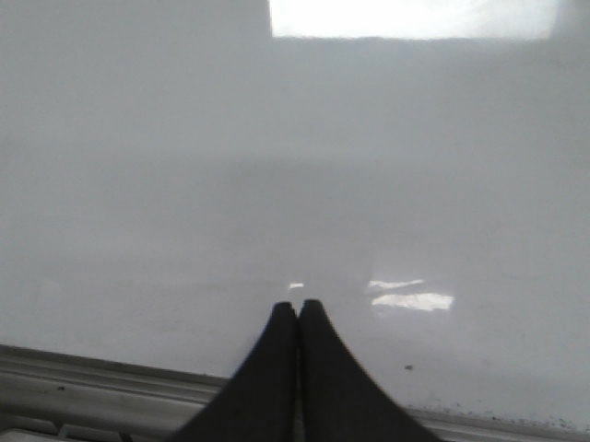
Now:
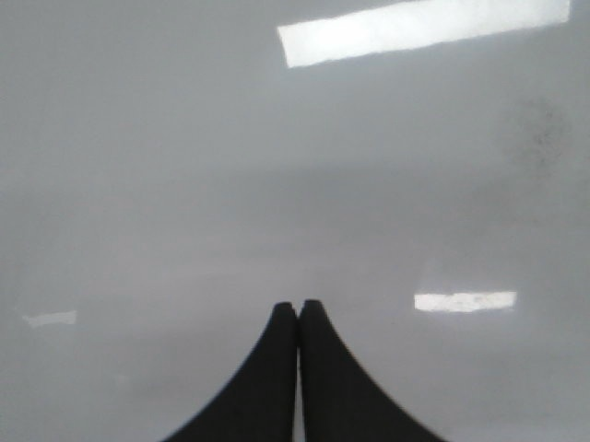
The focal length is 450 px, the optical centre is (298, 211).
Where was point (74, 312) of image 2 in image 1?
out of view
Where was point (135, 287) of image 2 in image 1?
[68, 92]
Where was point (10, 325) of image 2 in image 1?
out of view
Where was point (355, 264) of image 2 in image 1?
[339, 97]
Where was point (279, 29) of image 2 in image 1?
out of view
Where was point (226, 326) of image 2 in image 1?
[174, 151]
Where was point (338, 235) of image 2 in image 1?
[325, 61]
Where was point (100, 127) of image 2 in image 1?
out of view
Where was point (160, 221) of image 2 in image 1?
[111, 17]
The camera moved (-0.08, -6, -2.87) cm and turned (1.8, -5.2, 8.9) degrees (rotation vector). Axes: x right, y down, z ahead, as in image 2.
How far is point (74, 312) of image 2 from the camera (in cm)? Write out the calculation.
Match in image 1: out of view, so can't triangulate
Depth by eye ~ 20.6 cm
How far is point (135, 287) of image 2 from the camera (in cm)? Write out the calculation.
Match in image 1: (68, 92)
Lens distortion: small
Corrected for the turn = (68, 92) rotated by (-1.8, 5.2, -8.9) degrees = (105, 144)
Shift in y = 144 - 287 = -143 px
Pixels from centre = 144 - 211 = -67 px
Depth = (focal length * move down - pixels from centre * move ahead) / shift = (450 * (-6) - (-67) * (-2.87)) / (-143) = (-2700 - 192.29) / (-143) = -2892.29 / (-143) = 20.2 cm
